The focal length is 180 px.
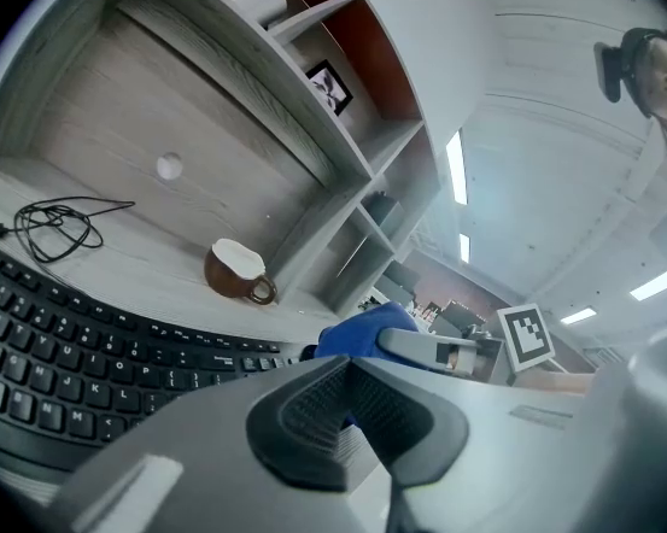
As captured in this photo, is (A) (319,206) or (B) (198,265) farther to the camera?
(A) (319,206)

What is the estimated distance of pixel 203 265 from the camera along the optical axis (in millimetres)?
294

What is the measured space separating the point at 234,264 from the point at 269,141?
258 millimetres

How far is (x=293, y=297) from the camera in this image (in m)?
0.471

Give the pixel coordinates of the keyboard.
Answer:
(62, 350)

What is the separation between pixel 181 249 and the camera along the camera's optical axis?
0.284 metres

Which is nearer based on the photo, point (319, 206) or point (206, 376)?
point (206, 376)

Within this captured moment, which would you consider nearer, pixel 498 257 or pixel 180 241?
pixel 180 241

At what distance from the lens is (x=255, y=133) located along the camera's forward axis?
0.298 metres

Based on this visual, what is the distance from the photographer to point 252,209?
1.239 ft

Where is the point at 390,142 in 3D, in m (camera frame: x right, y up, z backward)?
(0.126, 0.287, -0.362)

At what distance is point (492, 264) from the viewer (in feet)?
10.071

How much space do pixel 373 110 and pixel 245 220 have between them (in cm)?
42.4

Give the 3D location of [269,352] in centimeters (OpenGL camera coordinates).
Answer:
(-7.5, -9.9, -19.3)

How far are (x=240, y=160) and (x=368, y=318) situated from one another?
1.208 ft

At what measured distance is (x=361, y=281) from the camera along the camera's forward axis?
0.570 m

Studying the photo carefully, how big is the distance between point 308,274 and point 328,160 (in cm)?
32.6

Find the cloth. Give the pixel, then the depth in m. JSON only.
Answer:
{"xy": [357, 332], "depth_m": 0.190}

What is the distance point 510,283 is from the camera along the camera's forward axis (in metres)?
2.997
